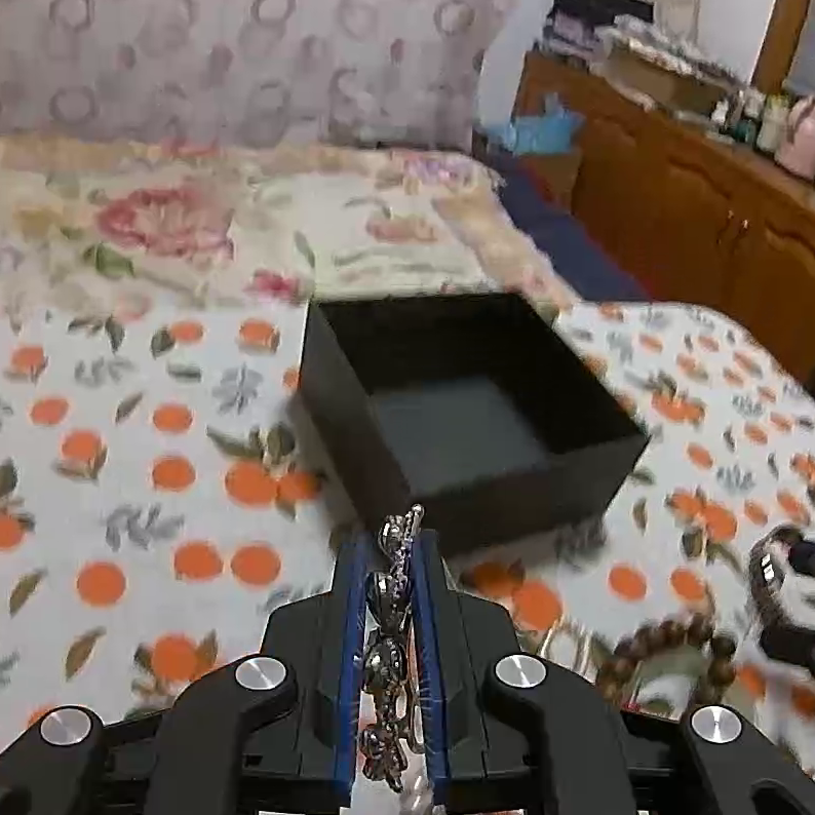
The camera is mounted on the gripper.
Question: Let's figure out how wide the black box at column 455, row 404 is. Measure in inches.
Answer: ~6.0 inches

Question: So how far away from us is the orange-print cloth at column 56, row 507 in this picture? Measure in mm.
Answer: ~250 millimeters

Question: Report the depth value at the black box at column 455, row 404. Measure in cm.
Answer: ~35.5 centimeters

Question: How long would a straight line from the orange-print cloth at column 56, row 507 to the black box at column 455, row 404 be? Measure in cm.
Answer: ~21.7 centimeters

